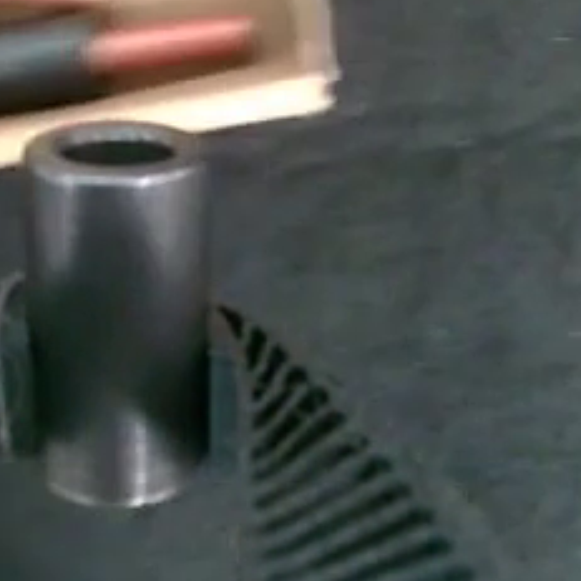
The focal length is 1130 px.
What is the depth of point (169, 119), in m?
0.200
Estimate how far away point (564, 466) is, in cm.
23.6
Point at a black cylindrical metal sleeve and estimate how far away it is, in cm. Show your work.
Pixel: (114, 285)
Opposite edges: (116, 124), (116, 504)
Span in the image = 504 - 124 = 380 px
True span ~ 4.1 cm
Distance = focal length * true span / span in the image = 1130 * 4.1 / 380 = 12.2 cm
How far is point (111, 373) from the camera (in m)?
0.118
